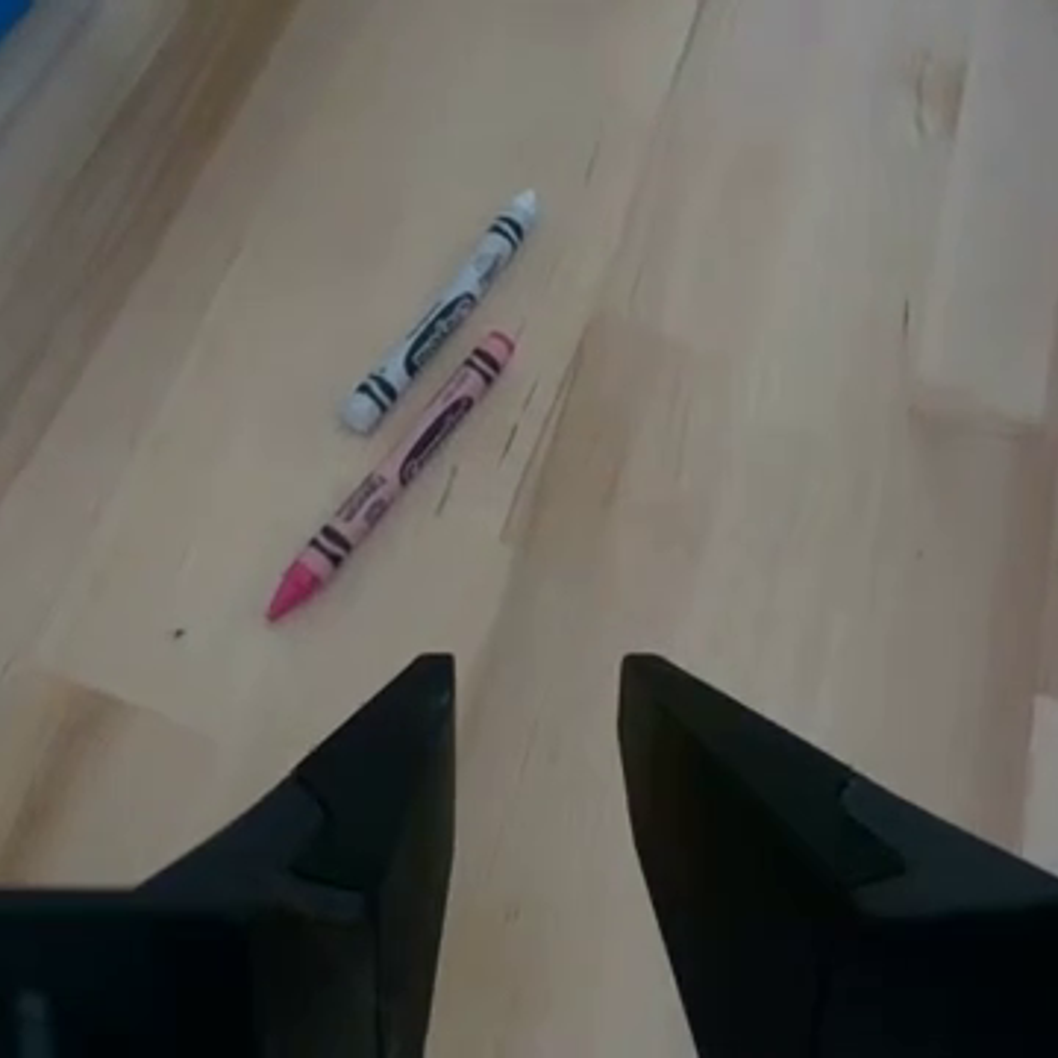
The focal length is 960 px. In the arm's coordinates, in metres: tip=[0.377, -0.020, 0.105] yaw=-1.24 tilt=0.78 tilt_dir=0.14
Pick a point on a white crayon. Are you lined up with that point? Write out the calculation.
White crayon: pixel (442, 310)
Where the gripper would land if it went straight down: (426, 822)
Gap right in the image ≈ 0.000 m
Gap up in the image ≈ 0.124 m
Image right, in the arm's axes = (cos(yaw), sin(yaw)) = (cos(-1.24), sin(-1.24)) = (0.325, -0.946)
Image up, in the arm's axes = (-sin(yaw), cos(yaw)) = (0.946, 0.325)
Move = gap right × image right + gap up × image up = 0.000 × (0.325, -0.946) + 0.124 × (0.946, 0.325) = (0.117, 0.040) m
New position = tip + move = (0.377, -0.020) + (0.117, 0.040) = (0.494, 0.020) m
Distance to move = √(0.117² + 0.040²) = 0.124 m
Lined up (within 0.02 m)? 0.124 ≥ 0.02, so no
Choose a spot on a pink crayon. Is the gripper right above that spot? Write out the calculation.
Pink crayon: pixel (392, 471)
Where the gripper would land if it went straight down: (426, 822)
Gap right in the image ≈ -0.010 m
Gap up in the image ≈ 0.081 m
Image right, in the arm's axes = (cos(yaw), sin(yaw)) = (cos(-1.24), sin(-1.24)) = (0.325, -0.946)
Image up, in the arm's axes = (-sin(yaw), cos(yaw)) = (0.946, 0.325)
Move = gap right × image right + gap up × image up = -0.010 × (0.325, -0.946) + 0.081 × (0.946, 0.325) = (0.073, 0.036) m
New position = tip + move = (0.377, -0.020) + (0.073, 0.036) = (0.450, 0.016) m
Distance to move = √(0.073² + 0.036²) = 0.081 m
Lined up (within 0.02 m)? 0.081 ≥ 0.02, so no
